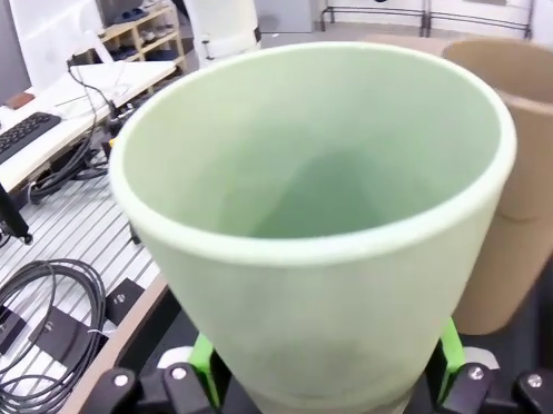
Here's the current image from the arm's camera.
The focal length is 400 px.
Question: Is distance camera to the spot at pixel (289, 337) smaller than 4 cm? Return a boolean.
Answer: false

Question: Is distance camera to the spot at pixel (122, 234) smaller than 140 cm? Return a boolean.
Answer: true

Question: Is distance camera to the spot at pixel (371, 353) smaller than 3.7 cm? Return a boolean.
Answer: false

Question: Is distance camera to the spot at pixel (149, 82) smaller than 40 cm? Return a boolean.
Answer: false

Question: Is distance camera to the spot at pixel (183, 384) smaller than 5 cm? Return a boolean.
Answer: false

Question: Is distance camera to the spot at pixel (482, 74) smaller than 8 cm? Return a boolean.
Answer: false

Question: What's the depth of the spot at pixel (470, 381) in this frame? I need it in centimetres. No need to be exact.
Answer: 9 cm

